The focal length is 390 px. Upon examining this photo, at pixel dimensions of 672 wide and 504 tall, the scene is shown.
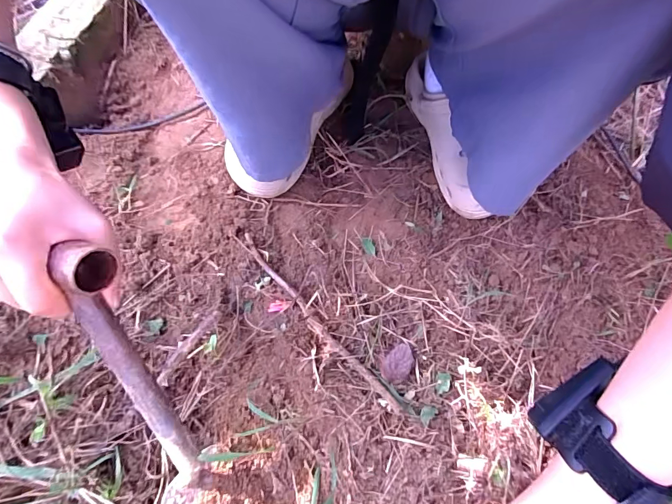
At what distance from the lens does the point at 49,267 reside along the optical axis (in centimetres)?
25.4

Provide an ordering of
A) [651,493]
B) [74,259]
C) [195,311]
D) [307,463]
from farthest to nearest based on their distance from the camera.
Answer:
[195,311] > [307,463] > [74,259] > [651,493]

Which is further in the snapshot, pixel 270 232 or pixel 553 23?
pixel 270 232

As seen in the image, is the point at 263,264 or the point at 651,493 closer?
the point at 651,493

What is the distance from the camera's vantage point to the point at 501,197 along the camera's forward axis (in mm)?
344

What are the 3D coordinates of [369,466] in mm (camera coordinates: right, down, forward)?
(34, 208, 374)

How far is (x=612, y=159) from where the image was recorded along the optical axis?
0.455 metres

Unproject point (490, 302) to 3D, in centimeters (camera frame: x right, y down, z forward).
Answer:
(17.6, 5.7, 42.0)

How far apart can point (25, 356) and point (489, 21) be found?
0.543 m

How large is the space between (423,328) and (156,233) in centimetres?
34.3

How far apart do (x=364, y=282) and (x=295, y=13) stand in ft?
0.921

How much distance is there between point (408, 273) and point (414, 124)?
221 millimetres

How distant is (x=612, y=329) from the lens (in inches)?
15.30

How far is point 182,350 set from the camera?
0.405 meters

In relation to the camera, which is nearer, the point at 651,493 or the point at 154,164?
the point at 651,493

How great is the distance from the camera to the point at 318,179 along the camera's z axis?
511mm

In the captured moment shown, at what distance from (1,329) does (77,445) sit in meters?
0.158

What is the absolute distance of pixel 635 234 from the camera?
1.410ft

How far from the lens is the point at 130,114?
58.7 cm

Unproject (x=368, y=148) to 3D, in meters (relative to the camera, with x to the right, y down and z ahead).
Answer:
(0.045, -0.135, 0.502)

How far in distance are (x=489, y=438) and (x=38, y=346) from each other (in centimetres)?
48.4

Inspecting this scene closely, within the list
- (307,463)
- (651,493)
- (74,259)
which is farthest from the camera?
(307,463)

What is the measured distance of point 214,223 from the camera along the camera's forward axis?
48.9 centimetres
